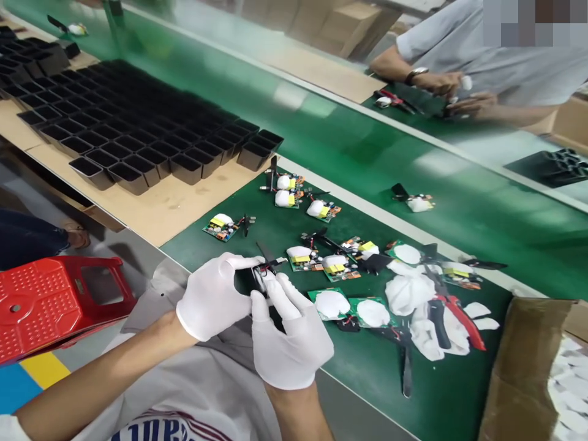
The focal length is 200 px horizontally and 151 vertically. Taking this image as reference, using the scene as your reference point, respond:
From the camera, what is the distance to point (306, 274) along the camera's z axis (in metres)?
0.38

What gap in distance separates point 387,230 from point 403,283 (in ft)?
0.47

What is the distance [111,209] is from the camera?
0.27 metres

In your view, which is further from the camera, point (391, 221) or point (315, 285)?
point (391, 221)

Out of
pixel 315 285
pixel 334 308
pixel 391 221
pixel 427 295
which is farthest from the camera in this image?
pixel 391 221

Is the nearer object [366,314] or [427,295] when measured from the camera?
[366,314]

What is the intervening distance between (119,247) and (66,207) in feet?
1.40

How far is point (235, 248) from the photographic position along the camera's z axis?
0.35 meters

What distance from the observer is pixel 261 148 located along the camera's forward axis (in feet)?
1.33

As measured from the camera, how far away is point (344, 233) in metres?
0.46

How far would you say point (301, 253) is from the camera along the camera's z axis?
0.37 m

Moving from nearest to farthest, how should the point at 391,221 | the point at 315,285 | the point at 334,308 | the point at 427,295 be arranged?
the point at 334,308 < the point at 315,285 < the point at 427,295 < the point at 391,221

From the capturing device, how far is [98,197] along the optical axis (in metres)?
0.27

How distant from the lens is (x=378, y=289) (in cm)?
42.1

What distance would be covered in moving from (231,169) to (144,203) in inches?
8.03

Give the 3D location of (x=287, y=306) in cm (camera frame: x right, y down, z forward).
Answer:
(-0.9, 12.6, 24.0)

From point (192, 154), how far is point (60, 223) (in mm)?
1044

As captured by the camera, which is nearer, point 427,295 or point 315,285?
point 315,285

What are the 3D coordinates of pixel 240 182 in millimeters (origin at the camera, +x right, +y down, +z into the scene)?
(-105, -103, 408)

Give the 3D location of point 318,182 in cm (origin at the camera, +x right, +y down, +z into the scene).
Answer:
(4.7, -11.1, 49.8)

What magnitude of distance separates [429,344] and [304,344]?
0.887ft

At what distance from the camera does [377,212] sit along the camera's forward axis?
519 millimetres

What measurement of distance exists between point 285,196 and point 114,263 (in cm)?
92.7
